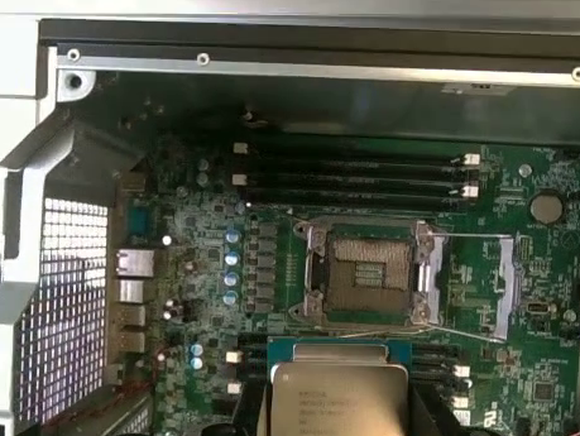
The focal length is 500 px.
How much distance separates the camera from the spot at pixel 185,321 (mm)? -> 330 mm
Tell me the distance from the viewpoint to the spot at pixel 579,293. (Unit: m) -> 0.32 m
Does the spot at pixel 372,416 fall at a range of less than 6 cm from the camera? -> no
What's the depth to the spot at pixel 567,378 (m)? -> 0.32 m
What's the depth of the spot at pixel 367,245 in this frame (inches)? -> 13 in
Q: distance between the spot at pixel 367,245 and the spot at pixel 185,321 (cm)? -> 13 cm
